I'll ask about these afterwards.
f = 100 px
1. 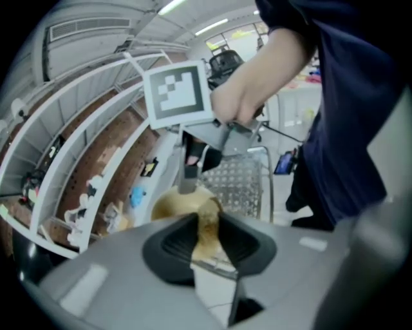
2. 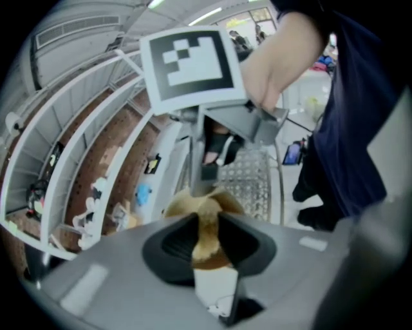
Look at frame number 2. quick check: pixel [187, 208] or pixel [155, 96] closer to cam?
Pixel [155, 96].
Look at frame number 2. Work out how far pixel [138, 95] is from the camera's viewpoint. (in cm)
Approximately 130 centimetres.
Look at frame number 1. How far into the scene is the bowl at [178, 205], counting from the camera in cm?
Approximately 18 centimetres.
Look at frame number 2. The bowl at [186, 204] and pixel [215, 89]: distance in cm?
Approximately 16 centimetres.
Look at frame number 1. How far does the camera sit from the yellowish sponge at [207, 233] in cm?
Approximately 10 centimetres.
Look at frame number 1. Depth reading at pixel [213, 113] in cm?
Approximately 9 centimetres.
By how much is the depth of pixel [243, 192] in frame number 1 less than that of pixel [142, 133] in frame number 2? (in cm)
100 centimetres.
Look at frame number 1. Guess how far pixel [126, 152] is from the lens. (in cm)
Approximately 70 centimetres.
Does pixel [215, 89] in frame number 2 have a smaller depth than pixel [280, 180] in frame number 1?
Yes.
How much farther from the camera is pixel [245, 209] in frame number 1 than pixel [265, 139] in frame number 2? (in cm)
25 centimetres.
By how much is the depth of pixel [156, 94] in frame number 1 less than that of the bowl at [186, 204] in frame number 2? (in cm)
8 centimetres.
